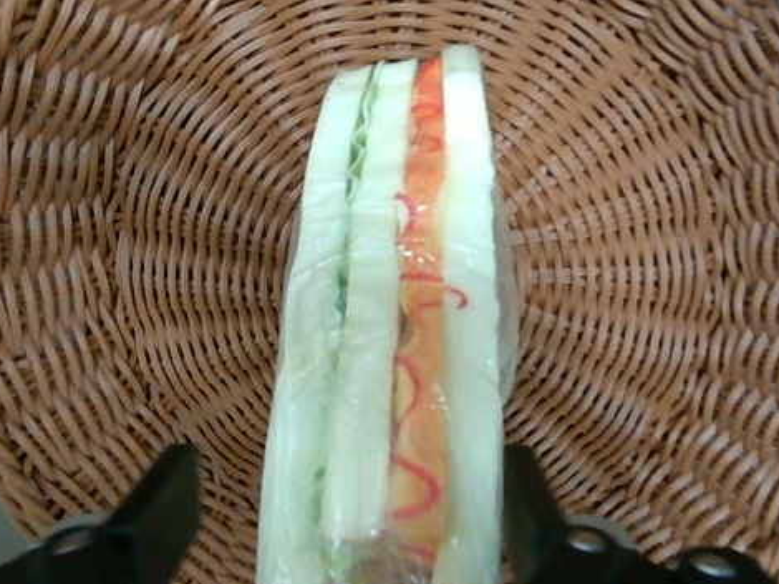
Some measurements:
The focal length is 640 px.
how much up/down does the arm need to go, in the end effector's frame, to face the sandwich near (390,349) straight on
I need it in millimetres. That's 37 millimeters up, gripper frame.
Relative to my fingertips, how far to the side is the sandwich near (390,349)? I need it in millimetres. Looks like 9 millimeters right.
